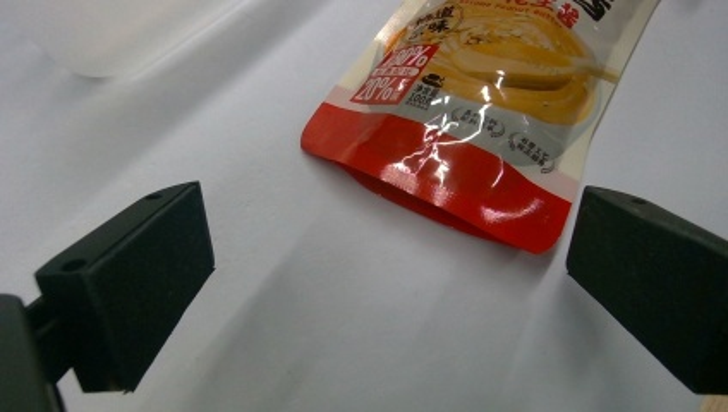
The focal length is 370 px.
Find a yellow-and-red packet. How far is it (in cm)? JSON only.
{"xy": [481, 112], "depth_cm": 11.4}
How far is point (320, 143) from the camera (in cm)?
13.2
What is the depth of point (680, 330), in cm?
6.5
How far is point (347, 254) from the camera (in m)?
0.119
